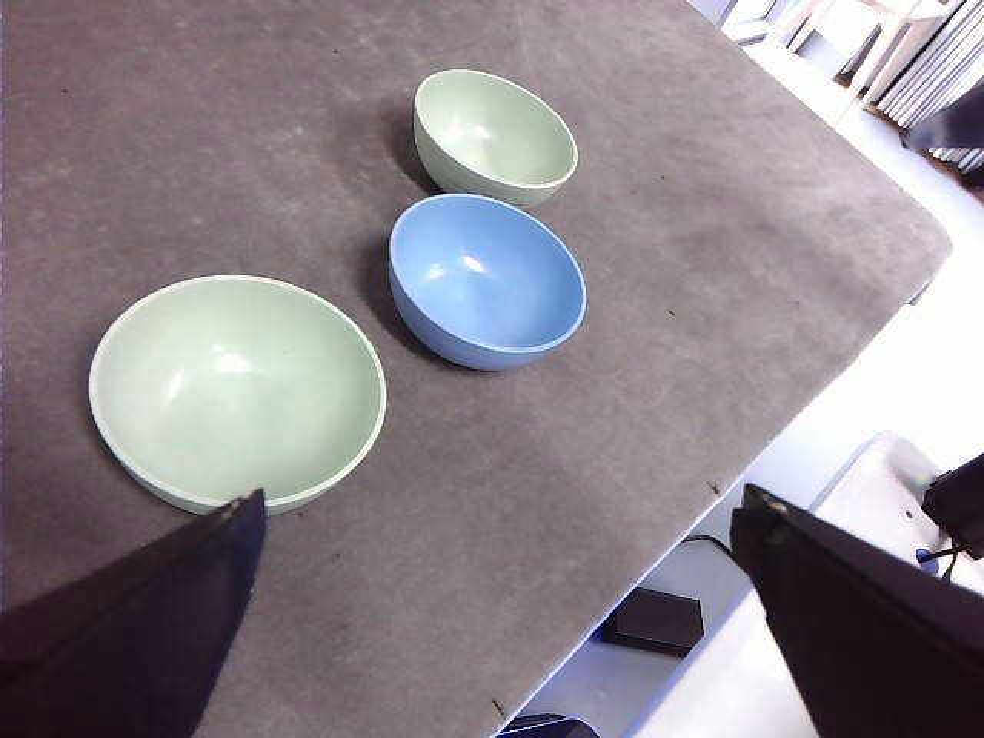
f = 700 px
### how much further does the gripper need to advance to be level with the green bowl at (237, 389)
(in centimetres) Tell me briefly.
25.3 cm forward.

### Give me the fingertip distance to the blue bowl at (488, 279). (in centimetres) Tell me briefly.
Looks like 40.3 cm.

### right shift needed to reach the green bowl at (237, 389)?
Nope.

